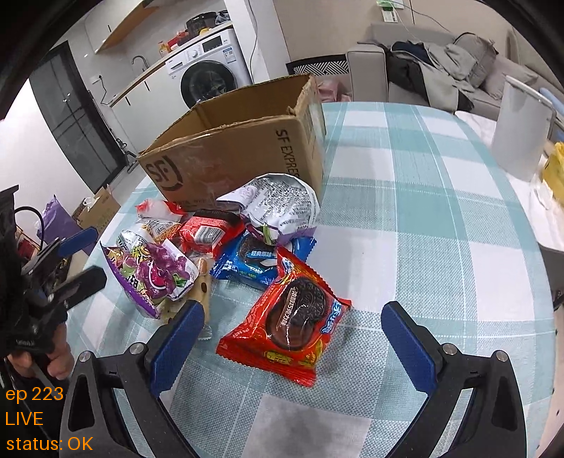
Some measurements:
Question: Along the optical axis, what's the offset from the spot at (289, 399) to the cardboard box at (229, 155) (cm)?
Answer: Just about 5.7 cm.

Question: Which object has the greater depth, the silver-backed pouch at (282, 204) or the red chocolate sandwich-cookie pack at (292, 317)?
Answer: The silver-backed pouch sits farther back.

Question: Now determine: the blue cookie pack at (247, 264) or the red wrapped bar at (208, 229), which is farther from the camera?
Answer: The farther one is the red wrapped bar.

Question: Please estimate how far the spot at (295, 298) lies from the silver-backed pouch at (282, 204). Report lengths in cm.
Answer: 7.0 cm

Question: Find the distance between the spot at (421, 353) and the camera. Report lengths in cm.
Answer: Somewhere near 6.5 cm.

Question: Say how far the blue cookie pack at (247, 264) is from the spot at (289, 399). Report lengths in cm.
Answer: 11.5 cm or so.

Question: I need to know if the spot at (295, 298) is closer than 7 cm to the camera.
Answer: No.

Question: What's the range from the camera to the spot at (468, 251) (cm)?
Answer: I'd say 16.0 cm.

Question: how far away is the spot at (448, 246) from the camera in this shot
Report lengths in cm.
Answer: About 17.1 cm.

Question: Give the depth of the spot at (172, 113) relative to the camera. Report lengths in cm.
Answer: 171.4 cm from the camera.

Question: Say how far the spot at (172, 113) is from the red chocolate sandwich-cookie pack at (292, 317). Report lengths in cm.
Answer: Close to 246.4 cm.

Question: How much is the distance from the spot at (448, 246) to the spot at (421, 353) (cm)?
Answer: 15.3 cm or so.

